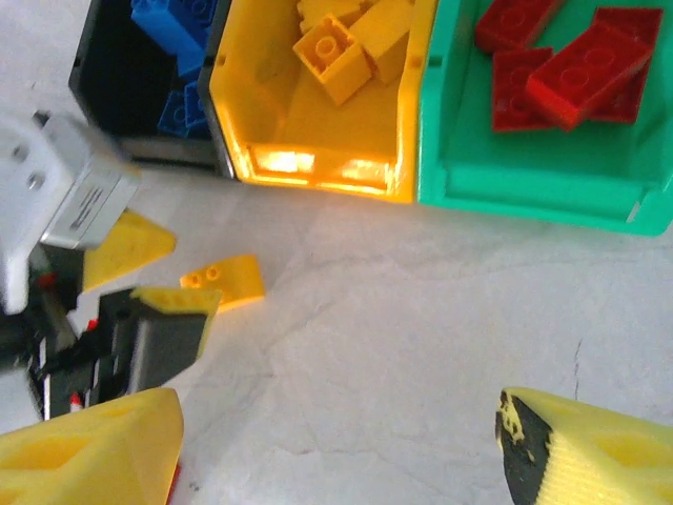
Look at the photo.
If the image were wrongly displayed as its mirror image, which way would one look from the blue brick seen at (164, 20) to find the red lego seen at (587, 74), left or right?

left

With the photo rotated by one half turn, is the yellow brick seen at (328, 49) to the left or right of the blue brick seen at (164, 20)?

left

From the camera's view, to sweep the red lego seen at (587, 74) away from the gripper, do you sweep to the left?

no

